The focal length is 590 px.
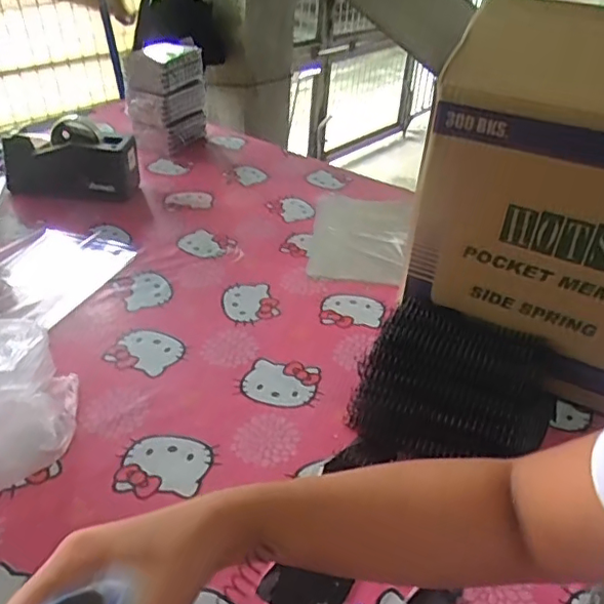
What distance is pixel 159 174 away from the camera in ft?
3.524

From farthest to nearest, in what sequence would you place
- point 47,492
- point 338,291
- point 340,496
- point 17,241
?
point 17,241
point 338,291
point 47,492
point 340,496

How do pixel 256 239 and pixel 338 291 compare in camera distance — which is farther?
pixel 256 239

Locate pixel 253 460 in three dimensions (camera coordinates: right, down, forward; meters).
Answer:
(-0.045, 0.150, 0.552)

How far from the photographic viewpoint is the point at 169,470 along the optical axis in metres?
0.539

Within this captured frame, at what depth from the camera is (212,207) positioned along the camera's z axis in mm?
979

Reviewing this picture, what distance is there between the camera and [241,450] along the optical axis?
56.1cm

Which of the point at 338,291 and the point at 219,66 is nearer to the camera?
the point at 338,291

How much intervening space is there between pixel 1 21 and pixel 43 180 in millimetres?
1066

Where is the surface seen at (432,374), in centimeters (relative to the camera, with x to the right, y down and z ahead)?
(12.6, 7.1, 57.2)

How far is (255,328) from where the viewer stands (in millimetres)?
717

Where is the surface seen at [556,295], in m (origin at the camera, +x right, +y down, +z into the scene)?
(0.252, -0.006, 0.586)

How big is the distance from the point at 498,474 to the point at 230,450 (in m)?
0.277

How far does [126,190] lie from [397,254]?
45.6 centimetres

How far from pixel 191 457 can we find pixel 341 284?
1.124 feet

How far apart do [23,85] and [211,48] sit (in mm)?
710

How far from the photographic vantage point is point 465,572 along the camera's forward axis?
1.161 ft

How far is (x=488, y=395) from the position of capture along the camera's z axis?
556 mm

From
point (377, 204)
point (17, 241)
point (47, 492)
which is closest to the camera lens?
point (47, 492)

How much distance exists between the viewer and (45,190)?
980mm

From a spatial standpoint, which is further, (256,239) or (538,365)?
(256,239)

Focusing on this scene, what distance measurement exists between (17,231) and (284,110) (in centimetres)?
169.3

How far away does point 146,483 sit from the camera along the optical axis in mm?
523
